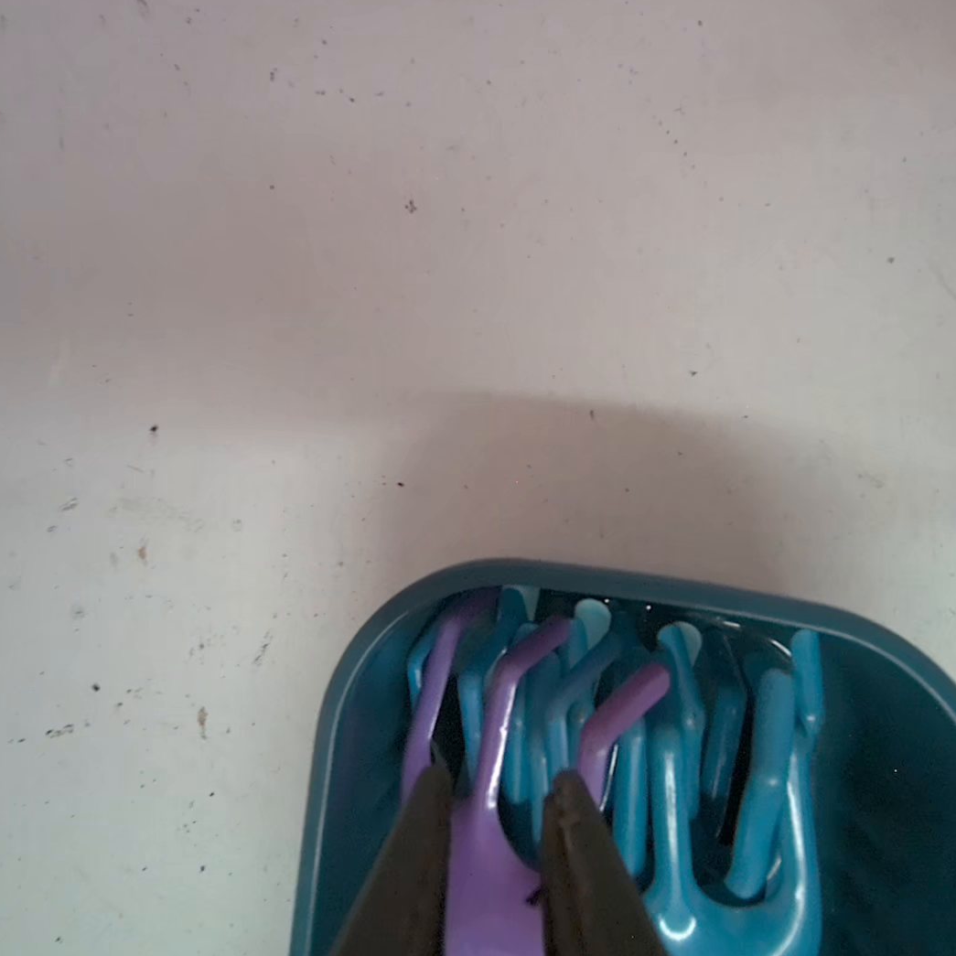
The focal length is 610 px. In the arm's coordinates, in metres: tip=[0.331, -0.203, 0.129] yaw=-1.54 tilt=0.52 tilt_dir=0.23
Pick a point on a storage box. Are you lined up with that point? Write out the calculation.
Storage box: pixel (929, 753)
Going straight down, the gripper lands at: (520, 672)
Gap right in the picture ≈ 0.102 m
Gap up in the picture ≈ -0.017 m
Picture right, in the arm's axes = (cos(yaw), sin(yaw)) = (cos(-1.54), sin(-1.54)) = (0.031, -1.000)
Picture up, in the arm's axes = (-sin(yaw), cos(yaw)) = (1.000, 0.031)
Move = gap right × picture right + gap up × picture up = 0.102 × (0.031, -1.000) + (-0.017) × (1.000, 0.031) = (-0.014, -0.103) m
Goal = tip + move = (0.331, -0.203) + (-0.014, -0.103) = (0.317, -0.306) m
Length of the move = √((-0.014)² + (-0.103)²) = 0.104 m
Lined up (within 0.02 m)? 0.104 ≥ 0.02, so no
